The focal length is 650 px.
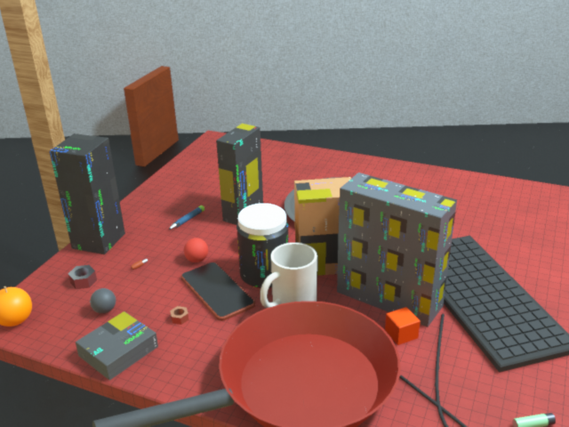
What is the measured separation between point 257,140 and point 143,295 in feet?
1.176

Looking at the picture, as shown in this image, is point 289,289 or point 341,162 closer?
point 289,289

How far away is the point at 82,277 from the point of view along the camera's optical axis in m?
1.075

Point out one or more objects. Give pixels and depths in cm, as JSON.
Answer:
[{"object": "mug", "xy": [292, 278], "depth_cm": 97.3}, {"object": "ball", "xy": [196, 250], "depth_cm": 111.2}, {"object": "box", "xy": [116, 345], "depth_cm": 92.0}]

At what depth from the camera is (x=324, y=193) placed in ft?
3.388

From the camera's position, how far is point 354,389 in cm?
87.6

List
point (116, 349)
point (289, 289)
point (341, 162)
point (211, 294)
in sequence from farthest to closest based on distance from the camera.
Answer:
point (341, 162) > point (211, 294) > point (289, 289) > point (116, 349)

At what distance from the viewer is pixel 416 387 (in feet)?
2.872

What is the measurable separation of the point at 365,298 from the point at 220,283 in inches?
9.42

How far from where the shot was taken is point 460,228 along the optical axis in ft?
3.987

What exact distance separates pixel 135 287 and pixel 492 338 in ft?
1.856

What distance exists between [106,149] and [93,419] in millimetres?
1039

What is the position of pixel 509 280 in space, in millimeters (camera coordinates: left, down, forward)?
(-361, 108, 1054)

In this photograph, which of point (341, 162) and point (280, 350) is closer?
point (280, 350)

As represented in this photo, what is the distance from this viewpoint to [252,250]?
102.9 cm

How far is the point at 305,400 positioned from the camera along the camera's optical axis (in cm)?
86.0

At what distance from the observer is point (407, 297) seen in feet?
3.212

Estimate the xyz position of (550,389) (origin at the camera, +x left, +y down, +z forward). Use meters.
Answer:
(-0.354, 0.234, 0.876)
